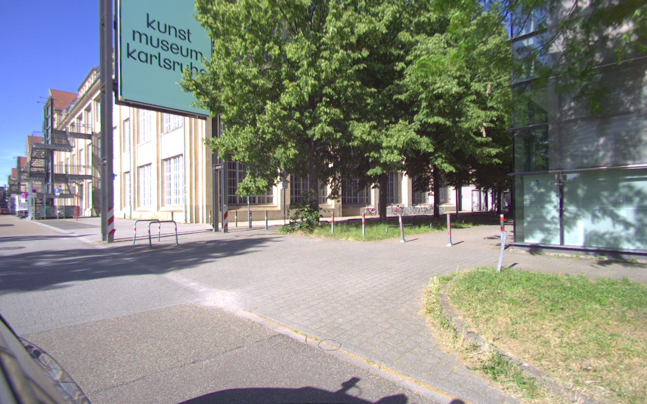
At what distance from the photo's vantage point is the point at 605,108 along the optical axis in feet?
21.3

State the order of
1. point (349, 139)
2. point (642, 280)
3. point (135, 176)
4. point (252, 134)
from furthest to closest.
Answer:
point (135, 176)
point (349, 139)
point (252, 134)
point (642, 280)

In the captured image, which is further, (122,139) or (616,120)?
(122,139)

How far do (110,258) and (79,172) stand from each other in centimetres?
5263

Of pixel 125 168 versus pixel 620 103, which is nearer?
pixel 620 103

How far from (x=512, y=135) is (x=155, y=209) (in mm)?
24620

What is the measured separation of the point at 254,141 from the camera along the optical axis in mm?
10888

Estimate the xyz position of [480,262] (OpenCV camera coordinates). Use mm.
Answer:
(3424, 1275, 7129)

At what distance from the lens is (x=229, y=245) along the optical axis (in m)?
11.5

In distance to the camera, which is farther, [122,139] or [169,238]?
[122,139]

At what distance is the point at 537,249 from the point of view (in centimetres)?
789

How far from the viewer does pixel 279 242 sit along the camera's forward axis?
1215 centimetres

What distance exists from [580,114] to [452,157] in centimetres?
750

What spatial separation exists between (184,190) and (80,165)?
41.9 meters

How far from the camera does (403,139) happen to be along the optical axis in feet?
38.8

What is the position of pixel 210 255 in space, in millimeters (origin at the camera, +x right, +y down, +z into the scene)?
(-3117, 1536, 9719)

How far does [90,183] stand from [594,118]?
54371 millimetres

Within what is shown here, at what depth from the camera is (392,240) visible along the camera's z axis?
11.8 m

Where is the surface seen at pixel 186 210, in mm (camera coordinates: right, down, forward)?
(-8461, 589, 21633)

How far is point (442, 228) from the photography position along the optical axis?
16788 mm

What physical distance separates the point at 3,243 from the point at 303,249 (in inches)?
469

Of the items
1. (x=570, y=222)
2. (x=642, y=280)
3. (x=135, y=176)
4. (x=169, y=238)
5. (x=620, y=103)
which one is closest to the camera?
(x=642, y=280)

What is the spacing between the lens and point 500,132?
18513 mm
